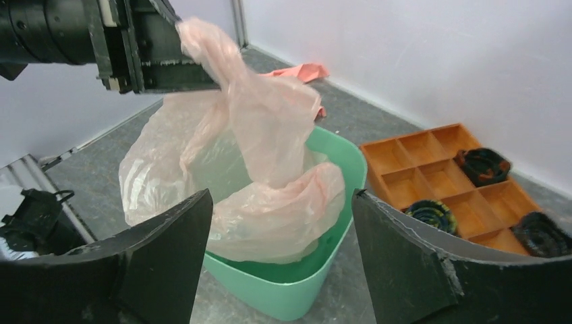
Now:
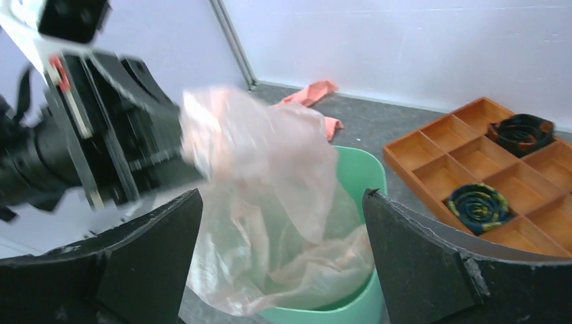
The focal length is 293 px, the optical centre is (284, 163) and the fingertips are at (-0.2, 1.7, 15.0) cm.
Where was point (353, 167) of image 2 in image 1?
[336, 159]
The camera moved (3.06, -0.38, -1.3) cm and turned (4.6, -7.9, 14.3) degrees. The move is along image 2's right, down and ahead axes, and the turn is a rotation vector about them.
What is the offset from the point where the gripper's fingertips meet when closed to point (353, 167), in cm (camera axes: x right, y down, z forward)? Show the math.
In image 1: (336, 159)
Lens distortion: small
With the camera's turn undone = (336, 159) rotated by (-4.6, 7.9, -14.3) degrees = (379, 164)
Parallax in x = 379 - 353 = 26 px
Pixels from centre = 379 - 284 = 95 px
Depth = (focal length * move right - pixels from centre * move ahead) / parallax = (293 * 3.06 - 95 * (-1.3)) / 26 = (896.58 - (-123.5)) / 26 = 1020.08 / 26 = 39.2 cm
Right of the camera = (x - centre x) * depth / focal length = (353 - 284) * 39.2 / 293 = 9.2 cm
Down from the camera = (y - centre y) * depth / focal length = (167 - 163) * 39.2 / 293 = 0.5 cm
Offset = (right, down, depth) - fingertips = (9.2, 0.5, 39.2) - (-0.2, 1.7, 15.0) = (9.4, -1.2, 24.2) cm
Would the fingertips close on that exact spot? no
